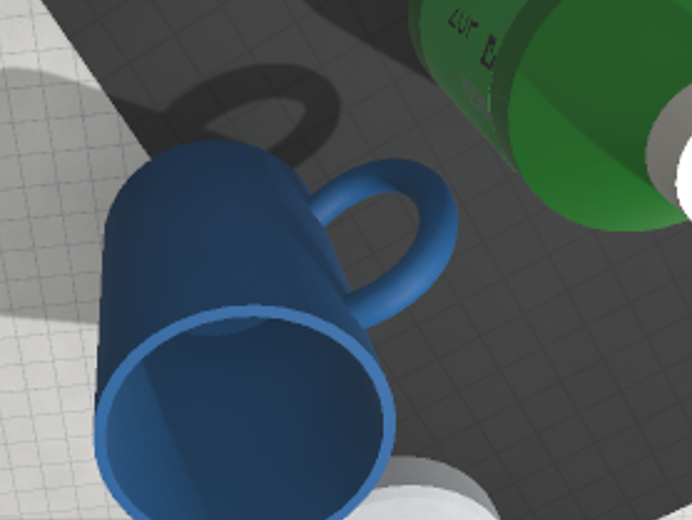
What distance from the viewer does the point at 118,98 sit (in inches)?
12.66

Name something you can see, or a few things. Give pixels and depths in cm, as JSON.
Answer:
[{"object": "mug", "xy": [247, 389], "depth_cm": 33.2}, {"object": "bottle", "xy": [623, 65], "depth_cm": 22.7}]

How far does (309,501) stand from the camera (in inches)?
11.03

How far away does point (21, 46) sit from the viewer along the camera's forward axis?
0.310 metres

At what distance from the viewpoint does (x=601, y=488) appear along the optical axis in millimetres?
429

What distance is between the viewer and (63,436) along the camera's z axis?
37.6 cm

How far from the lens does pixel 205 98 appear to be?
0.327 m

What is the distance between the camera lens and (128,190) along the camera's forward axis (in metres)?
0.326

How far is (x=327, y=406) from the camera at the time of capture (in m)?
0.304
